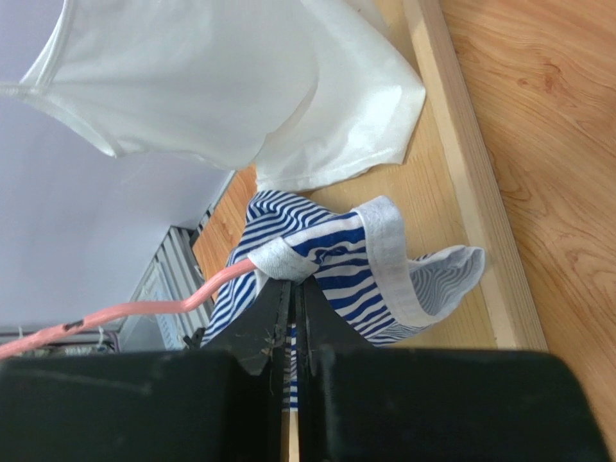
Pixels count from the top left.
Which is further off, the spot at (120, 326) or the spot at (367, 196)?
The spot at (120, 326).
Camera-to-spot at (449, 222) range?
36.4 centimetres.
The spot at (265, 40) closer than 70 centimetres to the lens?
Yes.
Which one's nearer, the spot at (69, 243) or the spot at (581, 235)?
The spot at (581, 235).
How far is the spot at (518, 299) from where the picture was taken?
29.0 centimetres.
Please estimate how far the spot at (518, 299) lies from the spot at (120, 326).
78.0 centimetres.
